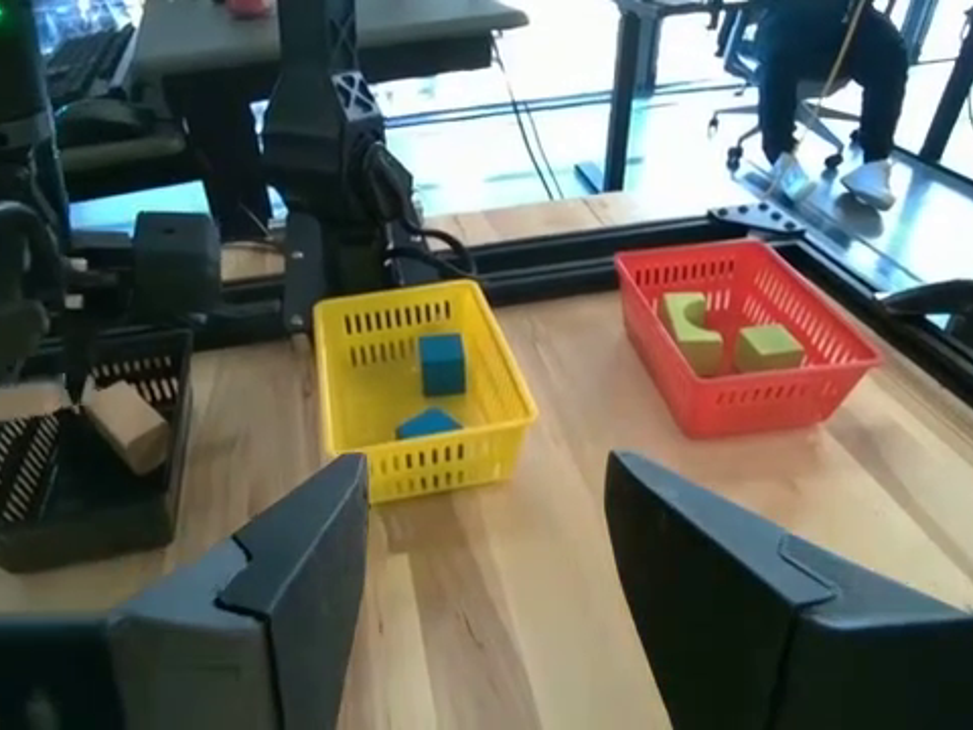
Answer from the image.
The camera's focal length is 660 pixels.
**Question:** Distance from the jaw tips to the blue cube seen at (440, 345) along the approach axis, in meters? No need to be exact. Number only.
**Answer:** 0.33

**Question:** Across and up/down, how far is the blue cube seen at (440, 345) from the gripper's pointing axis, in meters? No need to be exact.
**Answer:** left 0.01, down 0.09

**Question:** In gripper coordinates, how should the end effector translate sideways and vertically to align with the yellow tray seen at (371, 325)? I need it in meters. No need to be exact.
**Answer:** left 0.05, down 0.08

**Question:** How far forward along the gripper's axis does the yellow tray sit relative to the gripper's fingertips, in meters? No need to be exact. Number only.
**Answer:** 0.35

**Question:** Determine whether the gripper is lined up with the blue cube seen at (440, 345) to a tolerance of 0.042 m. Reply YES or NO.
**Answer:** NO

